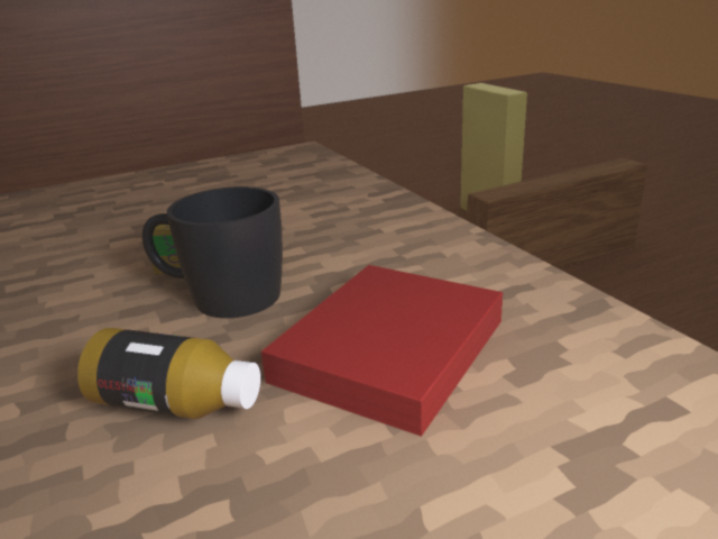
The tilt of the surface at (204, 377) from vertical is 35°.
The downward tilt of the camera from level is 26°.
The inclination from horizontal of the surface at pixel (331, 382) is 90°.
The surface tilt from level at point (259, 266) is 85°.
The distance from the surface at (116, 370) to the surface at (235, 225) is 15.0 centimetres.
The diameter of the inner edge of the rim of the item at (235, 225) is 8.9 centimetres.
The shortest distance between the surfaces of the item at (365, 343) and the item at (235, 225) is 6.4 centimetres.
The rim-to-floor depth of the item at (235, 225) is 8.4 centimetres.
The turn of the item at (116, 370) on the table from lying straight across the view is 16°.
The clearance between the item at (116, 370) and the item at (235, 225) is 8.5 centimetres.
